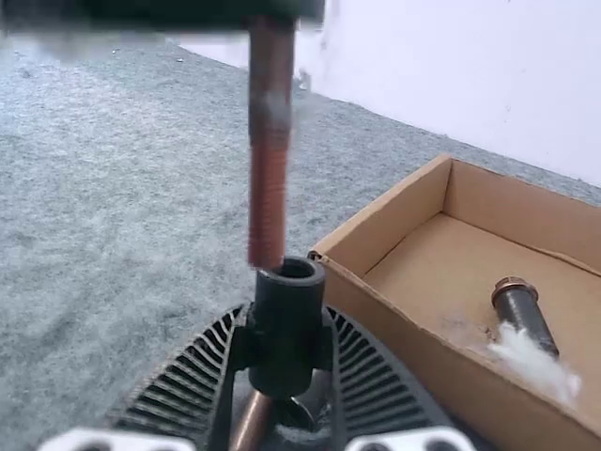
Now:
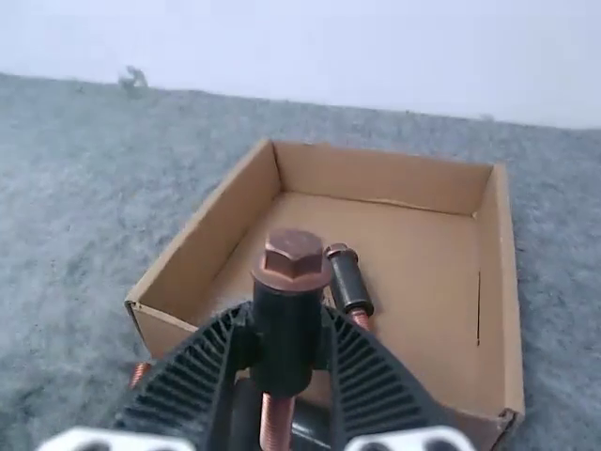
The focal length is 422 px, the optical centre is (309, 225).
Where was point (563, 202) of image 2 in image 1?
out of view
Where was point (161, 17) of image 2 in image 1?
[349, 30]
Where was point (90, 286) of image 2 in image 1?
[242, 238]
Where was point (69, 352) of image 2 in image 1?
[216, 290]
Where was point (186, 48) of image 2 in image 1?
[361, 64]
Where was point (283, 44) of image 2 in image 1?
[462, 80]
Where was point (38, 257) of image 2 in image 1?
[196, 199]
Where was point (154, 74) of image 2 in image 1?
[320, 81]
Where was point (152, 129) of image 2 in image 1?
[311, 126]
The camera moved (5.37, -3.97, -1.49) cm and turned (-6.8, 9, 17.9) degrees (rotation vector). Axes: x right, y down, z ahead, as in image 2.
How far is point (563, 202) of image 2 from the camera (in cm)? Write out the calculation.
Same point in image 1: out of view, so can't triangulate
Depth by eye ≈ 30.4 cm
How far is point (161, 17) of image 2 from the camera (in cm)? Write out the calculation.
Same point in image 1: (349, 30)
Lens distortion: small
With the camera's turn undone = (349, 30) rotated by (6.8, -9, -17.9) degrees = (209, -29)
Disparity in x = 209 - 161 = 48 px
Pixels from centre = 209 - 309 = -100 px
Depth = (focal length * move right - pixels from centre * move ahead) / disparity = (422 * 5.37 - (-100) * (-1.49)) / 48 = (2266.14 - 149) / 48 = 2117.14 / 48 = 44.1 cm
